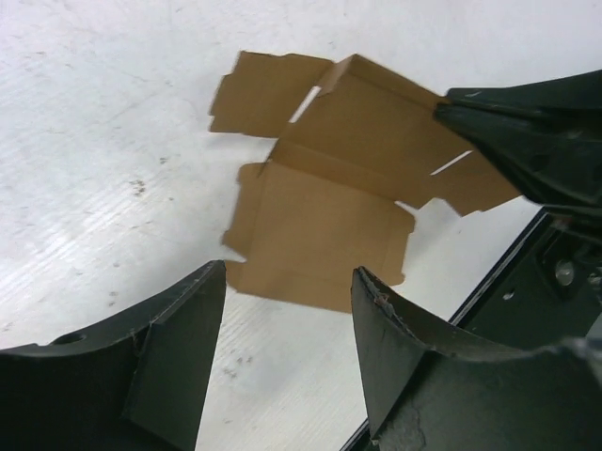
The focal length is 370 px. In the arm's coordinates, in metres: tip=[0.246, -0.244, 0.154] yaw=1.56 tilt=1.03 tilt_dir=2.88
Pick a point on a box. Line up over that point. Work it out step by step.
Box: pixel (360, 149)
Going straight down, the gripper lands at: (222, 268)
Error right in the picture ≈ 0.086 m
Error up in the picture ≈ 0.087 m
Picture right, in the arm's axes = (cos(yaw), sin(yaw)) = (cos(1.56), sin(1.56)) = (0.011, 1.000)
Picture up, in the arm's axes = (-sin(yaw), cos(yaw)) = (-1.000, 0.011)
Move = error right × picture right + error up × picture up = 0.086 × (0.011, 1.000) + 0.087 × (-1.000, 0.011) = (-0.086, 0.087) m
New position = tip + move = (0.246, -0.244) + (-0.086, 0.087) = (0.160, -0.157) m
Distance to move = √((-0.086)² + 0.087²) = 0.122 m
Lined up to begin with (within 0.02 m)? 0.122 ≥ 0.02, so no
